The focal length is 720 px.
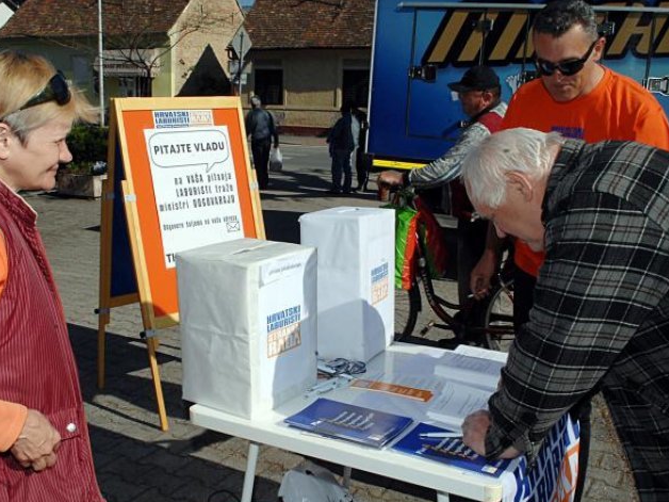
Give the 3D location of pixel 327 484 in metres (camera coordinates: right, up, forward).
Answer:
(-0.02, -0.80, 2.47)

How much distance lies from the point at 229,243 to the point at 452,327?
3.09 m

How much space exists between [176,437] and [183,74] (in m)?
35.1

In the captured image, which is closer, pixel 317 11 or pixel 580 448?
pixel 580 448

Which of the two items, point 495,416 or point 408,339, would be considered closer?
point 495,416

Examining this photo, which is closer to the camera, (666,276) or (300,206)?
(666,276)

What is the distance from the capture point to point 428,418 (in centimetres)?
216

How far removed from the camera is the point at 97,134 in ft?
44.6

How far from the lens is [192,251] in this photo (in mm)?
2164

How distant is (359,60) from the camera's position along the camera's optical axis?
33.1m

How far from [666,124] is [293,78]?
1281 inches

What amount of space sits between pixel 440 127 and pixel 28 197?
26.2 feet

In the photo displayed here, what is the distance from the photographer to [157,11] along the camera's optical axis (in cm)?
3543

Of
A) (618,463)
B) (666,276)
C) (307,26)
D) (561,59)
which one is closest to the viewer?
(666,276)

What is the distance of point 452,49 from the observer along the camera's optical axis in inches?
339

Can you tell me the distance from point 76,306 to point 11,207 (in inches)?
200

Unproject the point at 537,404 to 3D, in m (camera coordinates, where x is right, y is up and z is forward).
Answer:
(0.47, -0.36, 1.69)

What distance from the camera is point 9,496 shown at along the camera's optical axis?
1626 mm

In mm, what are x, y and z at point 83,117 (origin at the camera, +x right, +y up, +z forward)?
(-673, 357, 1896)

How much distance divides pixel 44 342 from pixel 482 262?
8.45ft

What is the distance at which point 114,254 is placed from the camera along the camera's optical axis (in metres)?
4.49

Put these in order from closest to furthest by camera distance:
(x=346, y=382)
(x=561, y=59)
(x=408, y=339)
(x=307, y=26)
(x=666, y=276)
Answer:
(x=666, y=276) → (x=346, y=382) → (x=561, y=59) → (x=408, y=339) → (x=307, y=26)

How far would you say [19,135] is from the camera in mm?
1664
